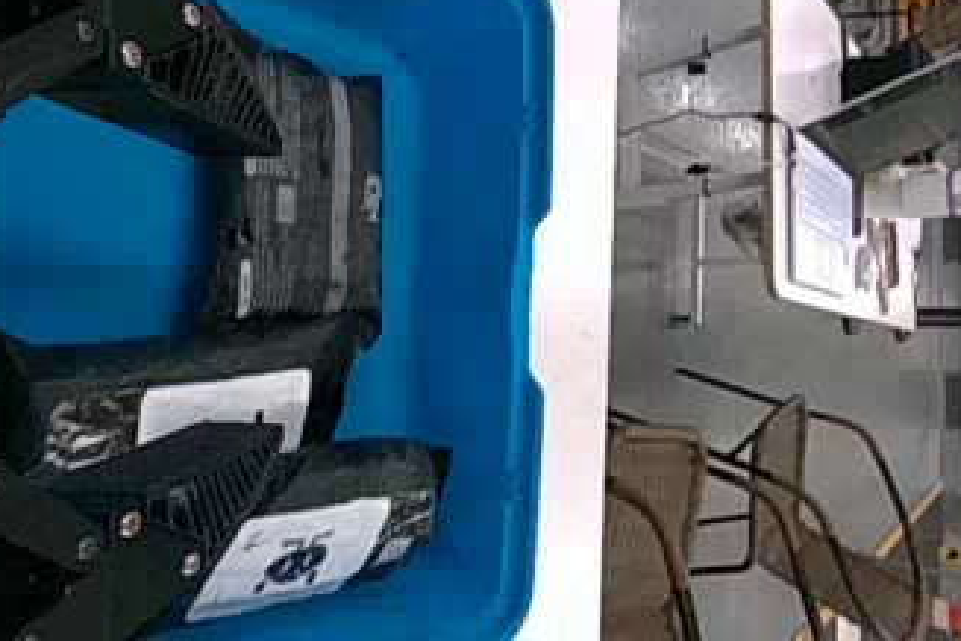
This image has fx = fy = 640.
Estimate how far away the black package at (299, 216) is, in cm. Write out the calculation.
Physical size: about 10.6 cm
Endpoints: (294, 314), (308, 61)
Size in the image = sqrt((308 - 294)^2 + (314 - 61)^2) = 253 px
Depth = focal length * physical size / size in the image = 640 * 10.6 / 253 = 26.8 cm
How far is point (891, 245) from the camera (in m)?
1.518
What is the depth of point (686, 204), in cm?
230.8
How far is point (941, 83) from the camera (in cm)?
94.4
